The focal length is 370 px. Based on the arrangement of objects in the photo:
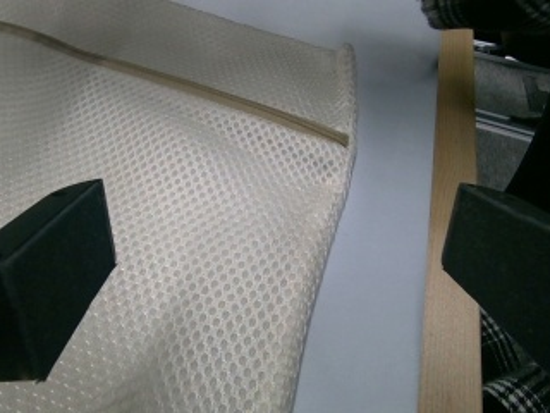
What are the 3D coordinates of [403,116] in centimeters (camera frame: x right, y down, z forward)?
(7.3, -5.2, 21.9)

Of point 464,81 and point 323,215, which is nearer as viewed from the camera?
point 323,215

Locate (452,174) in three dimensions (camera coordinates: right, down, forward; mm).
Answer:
(103, -18, 222)

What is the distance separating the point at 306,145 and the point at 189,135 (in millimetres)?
57

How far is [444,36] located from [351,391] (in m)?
0.266

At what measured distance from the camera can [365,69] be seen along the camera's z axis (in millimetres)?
238

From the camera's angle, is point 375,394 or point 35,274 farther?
point 375,394

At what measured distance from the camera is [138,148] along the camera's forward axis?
0.170 meters

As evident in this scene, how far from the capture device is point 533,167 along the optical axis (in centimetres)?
32.7

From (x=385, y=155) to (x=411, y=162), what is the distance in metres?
0.014

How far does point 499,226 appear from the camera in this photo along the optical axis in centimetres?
8.3

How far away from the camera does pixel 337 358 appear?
13.9 cm

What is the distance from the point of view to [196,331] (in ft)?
0.425

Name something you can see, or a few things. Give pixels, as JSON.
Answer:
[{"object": "plaid sleeve", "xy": [507, 388]}]

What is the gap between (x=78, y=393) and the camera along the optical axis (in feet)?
0.354

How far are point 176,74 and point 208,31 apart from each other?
40mm

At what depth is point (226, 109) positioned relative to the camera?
189 millimetres

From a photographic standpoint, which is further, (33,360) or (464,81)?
(464,81)
